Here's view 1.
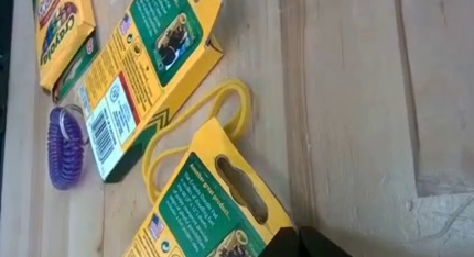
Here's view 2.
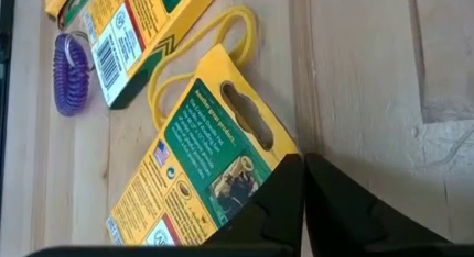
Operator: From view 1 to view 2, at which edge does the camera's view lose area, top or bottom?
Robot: top
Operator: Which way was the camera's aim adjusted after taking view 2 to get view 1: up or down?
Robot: up
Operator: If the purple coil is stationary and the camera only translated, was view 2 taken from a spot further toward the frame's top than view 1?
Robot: no
